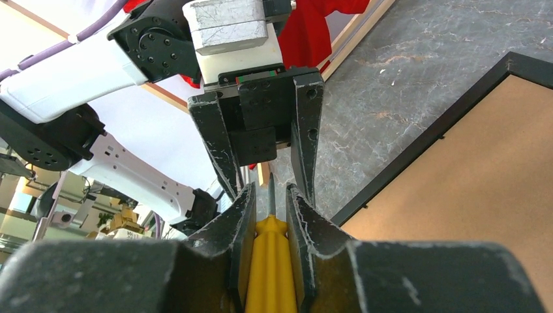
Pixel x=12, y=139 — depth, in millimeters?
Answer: 342
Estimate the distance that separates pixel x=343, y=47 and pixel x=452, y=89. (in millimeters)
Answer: 283
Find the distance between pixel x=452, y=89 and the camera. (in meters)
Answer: 0.349
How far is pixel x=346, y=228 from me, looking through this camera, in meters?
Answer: 0.360
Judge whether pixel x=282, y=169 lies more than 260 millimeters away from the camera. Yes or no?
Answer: yes
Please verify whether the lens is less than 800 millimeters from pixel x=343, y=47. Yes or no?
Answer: yes
